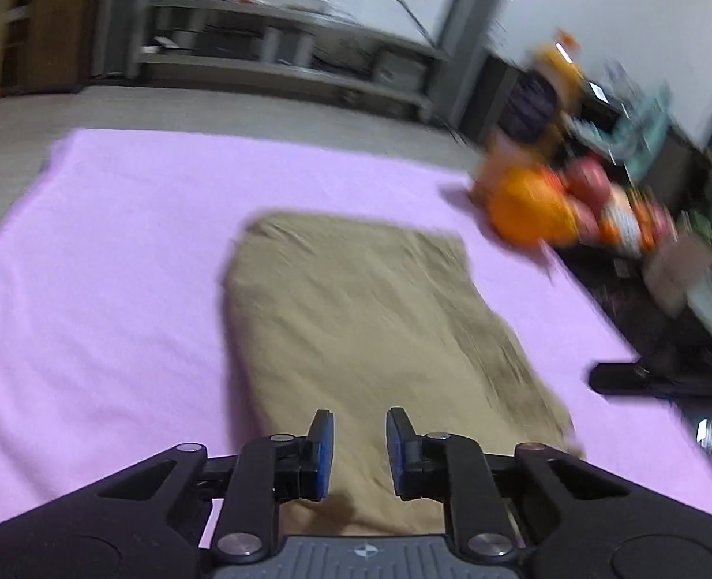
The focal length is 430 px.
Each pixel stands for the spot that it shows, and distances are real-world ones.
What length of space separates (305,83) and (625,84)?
2.04 metres

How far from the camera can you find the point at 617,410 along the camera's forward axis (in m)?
0.34

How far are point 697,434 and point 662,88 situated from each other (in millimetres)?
1923

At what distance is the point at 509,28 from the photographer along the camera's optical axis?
2.12m

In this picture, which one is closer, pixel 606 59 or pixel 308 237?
pixel 308 237

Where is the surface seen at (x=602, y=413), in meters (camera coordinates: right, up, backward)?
(0.223, -0.110, -0.330)

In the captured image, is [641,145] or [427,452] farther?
[641,145]

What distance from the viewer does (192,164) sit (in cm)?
47.2

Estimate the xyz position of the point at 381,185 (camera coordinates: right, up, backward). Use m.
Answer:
(0.034, 0.140, -0.568)

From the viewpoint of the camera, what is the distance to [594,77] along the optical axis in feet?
7.63

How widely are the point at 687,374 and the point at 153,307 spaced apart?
33.9 cm

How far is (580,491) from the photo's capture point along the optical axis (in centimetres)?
7.1

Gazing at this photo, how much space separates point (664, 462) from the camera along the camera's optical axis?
0.979 feet

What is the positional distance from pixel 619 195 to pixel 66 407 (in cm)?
83.3

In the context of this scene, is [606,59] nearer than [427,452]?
No

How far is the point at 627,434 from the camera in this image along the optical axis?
1.037 ft

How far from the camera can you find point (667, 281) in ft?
1.85

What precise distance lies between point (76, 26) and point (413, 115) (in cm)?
193.3

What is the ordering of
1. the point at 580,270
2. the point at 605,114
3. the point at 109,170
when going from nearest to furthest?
1. the point at 109,170
2. the point at 580,270
3. the point at 605,114

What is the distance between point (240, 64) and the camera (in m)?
1.86

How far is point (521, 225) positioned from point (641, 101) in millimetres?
1738

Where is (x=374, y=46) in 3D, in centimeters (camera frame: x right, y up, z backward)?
(9.1, 136.8, -213.2)

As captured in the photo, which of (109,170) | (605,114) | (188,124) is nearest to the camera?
(109,170)
